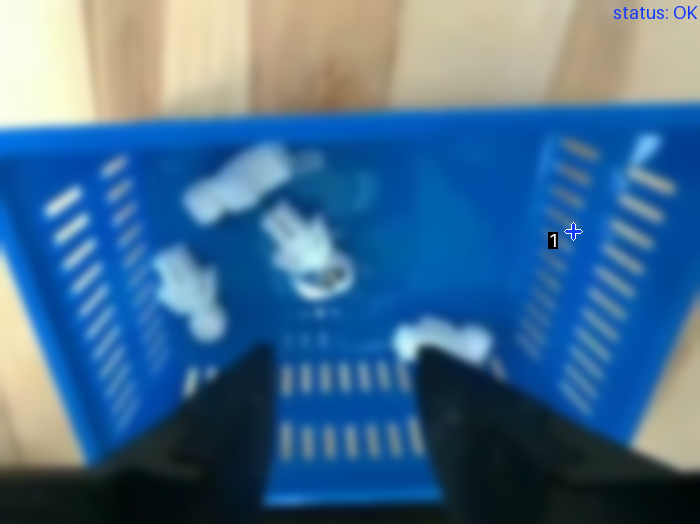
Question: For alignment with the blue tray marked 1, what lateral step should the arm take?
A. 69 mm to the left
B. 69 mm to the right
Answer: B

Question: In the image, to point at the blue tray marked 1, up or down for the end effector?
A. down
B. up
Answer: B

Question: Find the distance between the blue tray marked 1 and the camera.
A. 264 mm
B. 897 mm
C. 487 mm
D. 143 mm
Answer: D

